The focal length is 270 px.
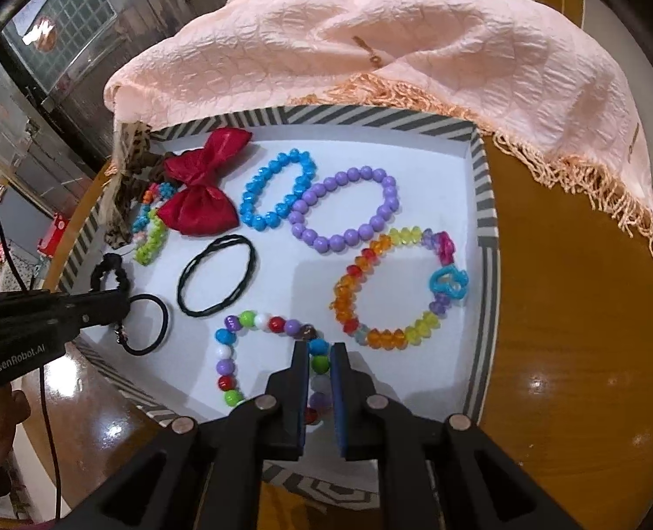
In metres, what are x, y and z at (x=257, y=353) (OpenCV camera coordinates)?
(-0.038, 0.049, 0.139)

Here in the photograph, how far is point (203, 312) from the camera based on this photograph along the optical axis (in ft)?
0.501

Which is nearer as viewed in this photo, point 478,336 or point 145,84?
point 478,336

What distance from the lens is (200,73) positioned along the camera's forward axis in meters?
0.248

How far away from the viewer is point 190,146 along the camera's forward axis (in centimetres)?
24.1

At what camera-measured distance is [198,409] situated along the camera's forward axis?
129 millimetres

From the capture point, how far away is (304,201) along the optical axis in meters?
0.173

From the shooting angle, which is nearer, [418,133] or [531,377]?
[531,377]

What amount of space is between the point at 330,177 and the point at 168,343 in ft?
0.518

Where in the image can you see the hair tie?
(163, 328)

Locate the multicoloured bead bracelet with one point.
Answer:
(224, 363)

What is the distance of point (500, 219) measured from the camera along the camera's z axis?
0.153m

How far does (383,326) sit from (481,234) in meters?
0.072

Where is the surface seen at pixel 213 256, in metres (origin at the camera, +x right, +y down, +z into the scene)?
(-0.078, -0.007, 0.175)

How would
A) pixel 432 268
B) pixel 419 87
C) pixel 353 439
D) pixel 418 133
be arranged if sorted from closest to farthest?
pixel 353 439, pixel 432 268, pixel 418 133, pixel 419 87

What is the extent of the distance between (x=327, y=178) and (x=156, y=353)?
17.0 centimetres

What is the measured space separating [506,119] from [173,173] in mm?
302

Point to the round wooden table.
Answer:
(567, 332)

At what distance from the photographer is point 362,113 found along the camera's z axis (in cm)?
17.4

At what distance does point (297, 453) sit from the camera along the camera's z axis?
62 millimetres
